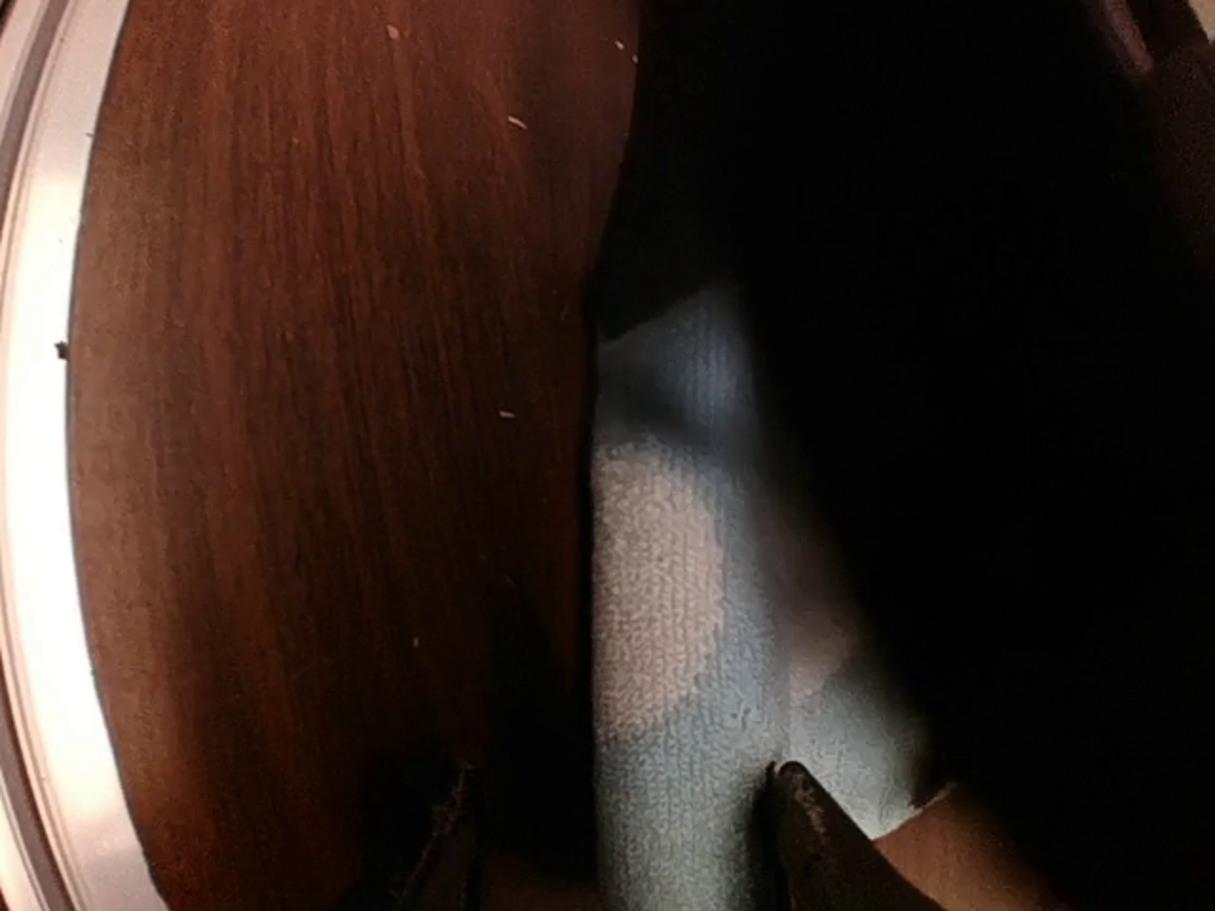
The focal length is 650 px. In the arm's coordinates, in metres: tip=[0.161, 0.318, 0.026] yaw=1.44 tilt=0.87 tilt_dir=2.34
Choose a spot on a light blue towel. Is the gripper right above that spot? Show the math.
Light blue towel: at (735, 669)
Where the gripper would land: (627, 796)
Error right in the image ~ 0.010 m
Error up in the image ~ 0.021 m
Image right, in the arm's axes = (cos(yaw), sin(yaw)) = (cos(1.44), sin(1.44)) = (0.130, 0.991)
Image up, in the arm's axes = (-sin(yaw), cos(yaw)) = (-0.991, 0.130)
Move = error right * image right + error up * image up = 0.010 * (0.130, 0.991) + 0.021 * (-0.991, 0.130) = (-0.020, 0.013) m
Target = tip + move = (0.161, 0.318) + (-0.020, 0.013) = (0.141, 0.331) m
Distance to move = sqrt((-0.020)**2 + 0.013**2) = 0.024 m
Lined up (within 0.02 m)? 0.024 >= 0.02, so no
